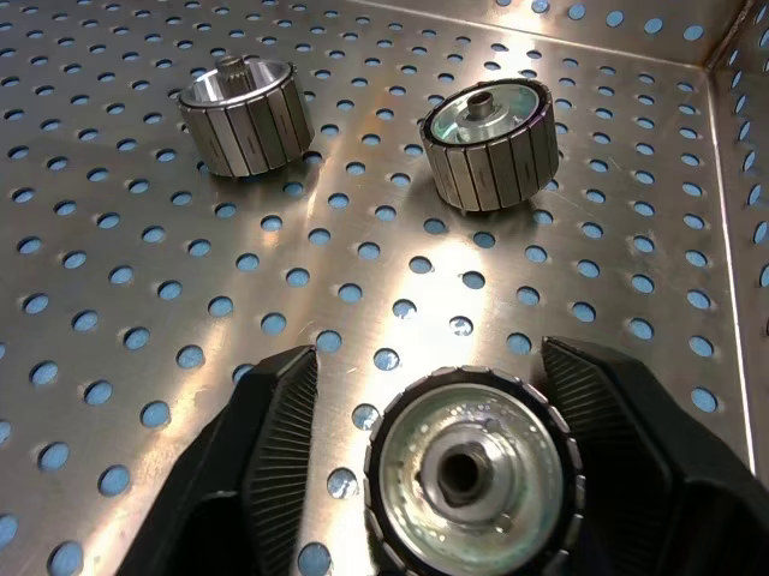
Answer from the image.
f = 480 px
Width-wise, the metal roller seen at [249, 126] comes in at 1.5 inches.
